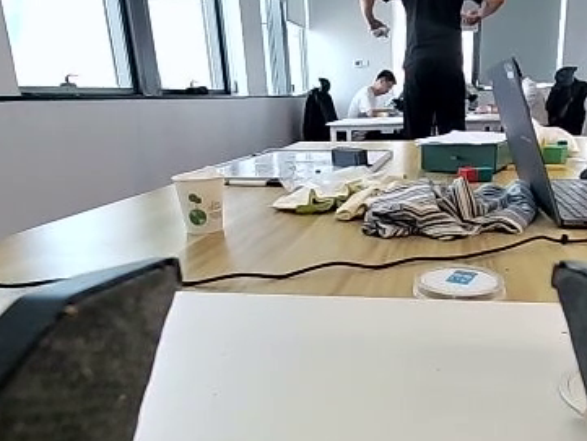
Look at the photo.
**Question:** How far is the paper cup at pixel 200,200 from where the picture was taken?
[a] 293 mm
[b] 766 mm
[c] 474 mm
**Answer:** [b] 766 mm

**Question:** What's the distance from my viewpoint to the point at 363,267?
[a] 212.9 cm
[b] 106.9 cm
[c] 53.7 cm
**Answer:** [c] 53.7 cm

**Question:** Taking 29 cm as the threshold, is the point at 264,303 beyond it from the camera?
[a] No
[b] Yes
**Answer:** [b] Yes

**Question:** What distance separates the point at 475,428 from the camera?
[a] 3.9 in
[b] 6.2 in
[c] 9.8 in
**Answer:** [c] 9.8 in

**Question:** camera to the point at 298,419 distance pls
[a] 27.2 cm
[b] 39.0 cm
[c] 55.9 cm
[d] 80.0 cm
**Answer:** [a] 27.2 cm

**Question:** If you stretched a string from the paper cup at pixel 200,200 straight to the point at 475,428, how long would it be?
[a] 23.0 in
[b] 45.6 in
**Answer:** [a] 23.0 in

